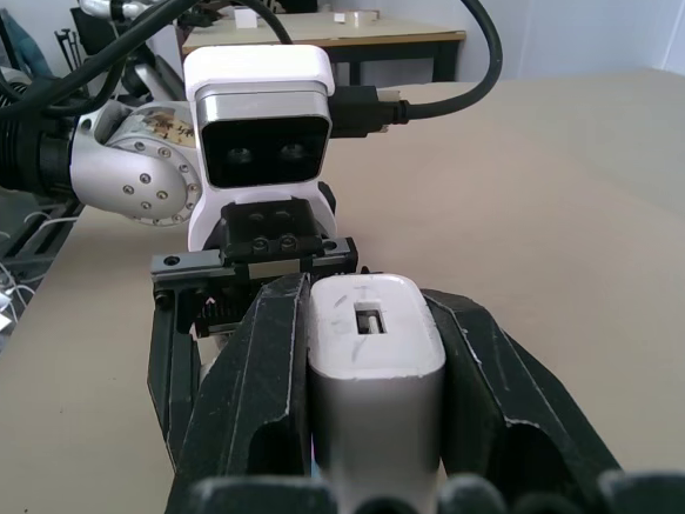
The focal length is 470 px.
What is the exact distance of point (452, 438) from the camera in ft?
0.240

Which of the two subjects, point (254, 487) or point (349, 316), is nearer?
point (254, 487)

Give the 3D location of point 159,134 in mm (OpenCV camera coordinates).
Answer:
(-96, -64, 238)

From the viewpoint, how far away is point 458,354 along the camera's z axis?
7.2 centimetres

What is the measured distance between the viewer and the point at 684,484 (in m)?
0.049

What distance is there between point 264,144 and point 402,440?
0.351ft

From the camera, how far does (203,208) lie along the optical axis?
7.36 inches

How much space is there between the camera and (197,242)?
0.647 feet

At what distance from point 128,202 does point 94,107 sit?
5.0 cm

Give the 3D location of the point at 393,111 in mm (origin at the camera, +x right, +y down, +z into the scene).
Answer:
(18, -54, 170)

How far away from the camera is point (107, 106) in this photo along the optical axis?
0.780 feet

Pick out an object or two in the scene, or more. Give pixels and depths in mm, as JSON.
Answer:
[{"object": "white charger", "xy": [375, 356], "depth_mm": 74}]

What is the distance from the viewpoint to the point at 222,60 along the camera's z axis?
0.138 meters

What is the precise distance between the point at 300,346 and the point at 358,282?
2.7 centimetres

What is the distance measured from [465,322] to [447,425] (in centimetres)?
1.7

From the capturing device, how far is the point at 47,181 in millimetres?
238

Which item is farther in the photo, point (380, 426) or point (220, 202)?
point (220, 202)

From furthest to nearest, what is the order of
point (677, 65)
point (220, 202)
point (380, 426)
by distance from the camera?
point (677, 65) > point (220, 202) > point (380, 426)
